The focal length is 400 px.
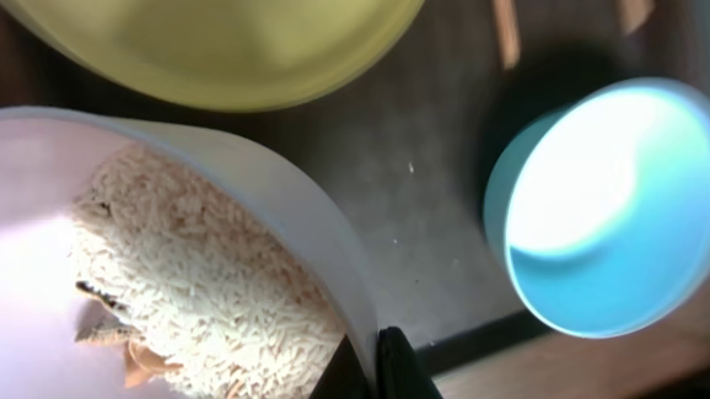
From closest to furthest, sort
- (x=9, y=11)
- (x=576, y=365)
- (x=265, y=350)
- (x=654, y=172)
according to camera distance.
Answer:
(x=265, y=350) → (x=9, y=11) → (x=654, y=172) → (x=576, y=365)

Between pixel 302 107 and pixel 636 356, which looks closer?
pixel 302 107

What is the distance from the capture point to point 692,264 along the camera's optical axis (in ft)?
0.633

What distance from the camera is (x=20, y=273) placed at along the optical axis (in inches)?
4.87

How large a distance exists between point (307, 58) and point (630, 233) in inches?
7.96

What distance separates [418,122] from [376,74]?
1.26 inches

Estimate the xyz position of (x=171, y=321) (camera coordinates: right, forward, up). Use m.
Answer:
(-0.058, 0.127, -0.038)

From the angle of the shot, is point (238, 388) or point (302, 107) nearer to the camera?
point (238, 388)

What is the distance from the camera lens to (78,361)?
13.1cm

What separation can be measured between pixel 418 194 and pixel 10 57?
0.191 meters

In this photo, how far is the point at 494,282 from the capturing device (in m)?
0.232

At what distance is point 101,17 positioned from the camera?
0.169 m

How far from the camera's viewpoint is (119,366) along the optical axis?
136mm

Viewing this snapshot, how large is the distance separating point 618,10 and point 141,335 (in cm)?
26.9

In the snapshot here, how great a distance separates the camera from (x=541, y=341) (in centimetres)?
24.7

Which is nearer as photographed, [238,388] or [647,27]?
[238,388]

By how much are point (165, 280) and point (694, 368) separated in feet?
1.155

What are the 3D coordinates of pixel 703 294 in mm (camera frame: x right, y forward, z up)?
(238, 261, -65)

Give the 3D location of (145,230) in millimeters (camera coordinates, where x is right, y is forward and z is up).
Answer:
(-64, 124, -9)

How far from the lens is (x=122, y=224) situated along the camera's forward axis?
0.413ft

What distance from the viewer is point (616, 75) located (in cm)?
21.7

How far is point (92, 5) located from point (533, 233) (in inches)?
9.52

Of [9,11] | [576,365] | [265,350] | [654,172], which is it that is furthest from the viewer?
[576,365]
